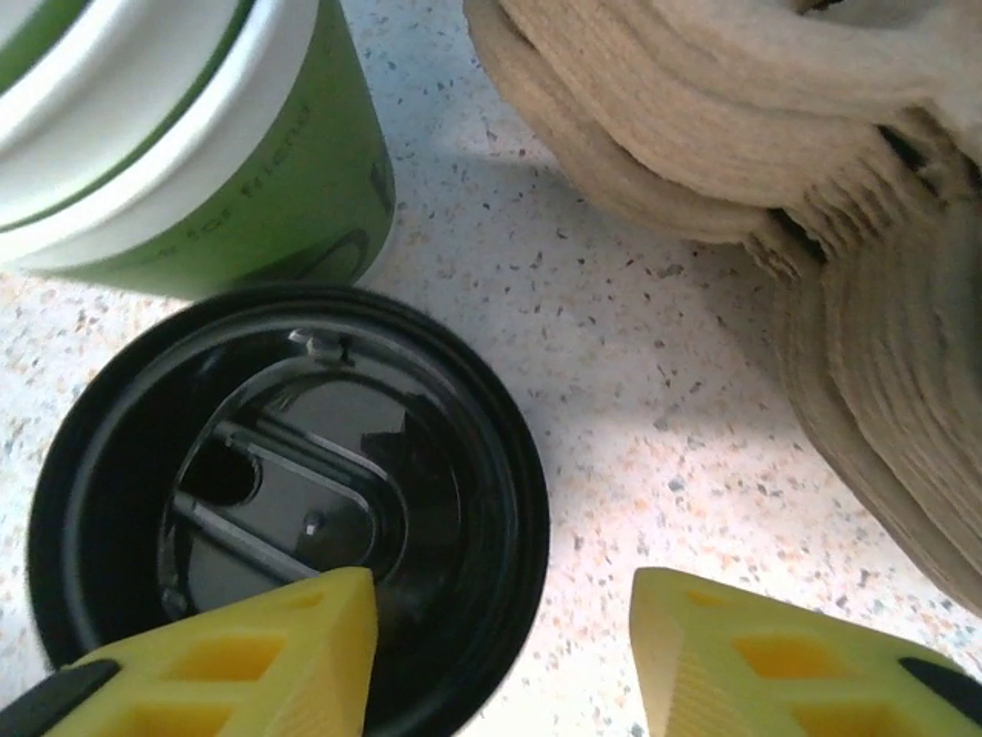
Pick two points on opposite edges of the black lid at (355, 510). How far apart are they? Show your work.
Physical size: about 9.5 cm
Endpoints: (53, 444), (546, 553)
Size in pixels = sqrt((546 - 53)^2 + (553 - 444)^2) = 505 px
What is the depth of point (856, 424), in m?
0.106
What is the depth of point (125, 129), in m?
0.070
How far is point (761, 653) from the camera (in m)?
0.071
